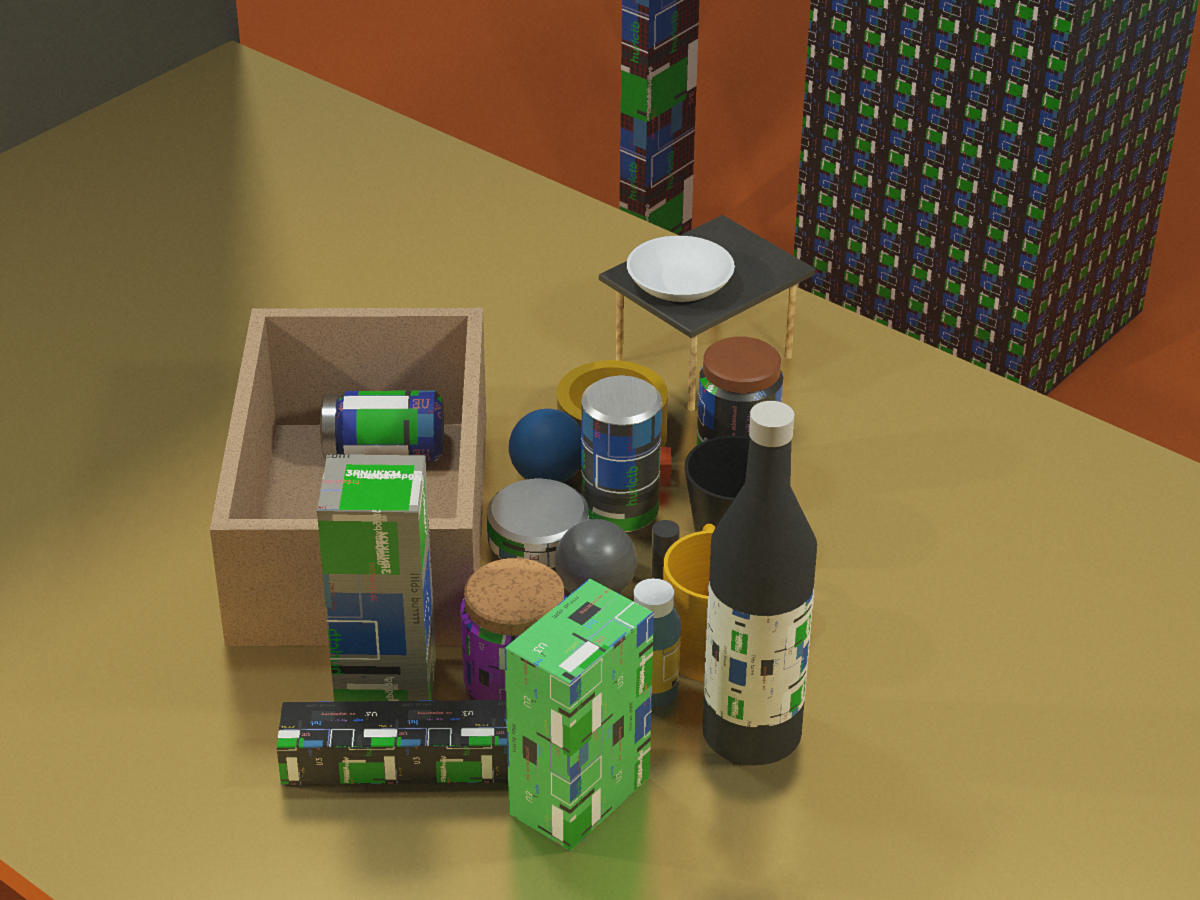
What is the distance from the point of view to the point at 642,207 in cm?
343.3

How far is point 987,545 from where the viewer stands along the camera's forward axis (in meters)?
1.924

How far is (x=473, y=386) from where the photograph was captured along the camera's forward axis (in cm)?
189.5

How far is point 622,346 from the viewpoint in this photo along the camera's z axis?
6.953 ft

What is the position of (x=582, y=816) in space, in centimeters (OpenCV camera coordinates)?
(-1.3, 26.3, 164.3)

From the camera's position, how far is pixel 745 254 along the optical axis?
2097mm

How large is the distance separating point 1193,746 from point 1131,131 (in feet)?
5.470

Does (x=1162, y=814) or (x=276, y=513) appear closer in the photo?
(x=1162, y=814)

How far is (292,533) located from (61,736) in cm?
23.3

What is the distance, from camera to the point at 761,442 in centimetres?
156.4

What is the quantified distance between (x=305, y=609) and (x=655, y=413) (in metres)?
0.325

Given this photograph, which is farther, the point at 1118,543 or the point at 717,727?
the point at 1118,543

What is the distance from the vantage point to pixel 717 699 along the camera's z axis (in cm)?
169.7

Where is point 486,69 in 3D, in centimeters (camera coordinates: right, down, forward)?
(-20.7, -69.3, 417.3)

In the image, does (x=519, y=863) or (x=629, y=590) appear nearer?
(x=519, y=863)

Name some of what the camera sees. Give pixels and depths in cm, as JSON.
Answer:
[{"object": "can", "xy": [533, 519], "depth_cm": 189.2}, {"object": "box", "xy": [377, 577], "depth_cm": 167.0}]

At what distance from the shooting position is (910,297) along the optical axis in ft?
10.939

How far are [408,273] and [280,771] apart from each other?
69.3cm
